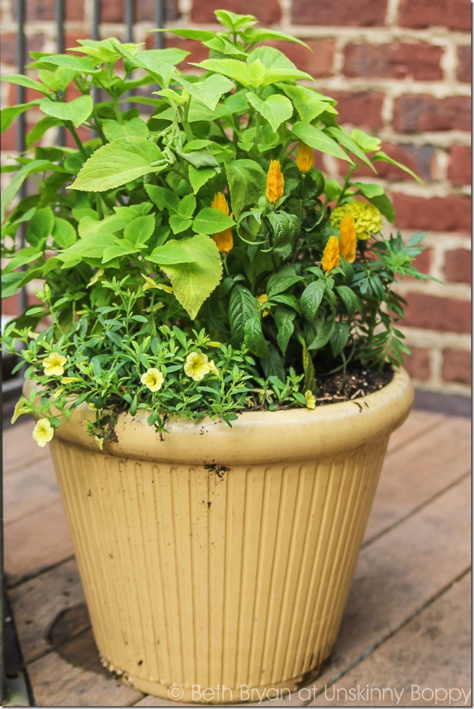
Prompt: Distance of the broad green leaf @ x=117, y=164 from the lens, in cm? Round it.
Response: The camera is 122 centimeters from the broad green leaf @ x=117, y=164.

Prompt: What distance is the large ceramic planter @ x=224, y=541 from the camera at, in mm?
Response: That's 1248 millimeters.

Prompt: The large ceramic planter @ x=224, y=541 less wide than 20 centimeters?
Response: No

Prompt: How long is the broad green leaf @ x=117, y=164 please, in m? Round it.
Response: Looks like 0.10 meters.

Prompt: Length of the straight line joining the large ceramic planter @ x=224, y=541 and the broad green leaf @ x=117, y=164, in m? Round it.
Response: Just about 0.40 meters.

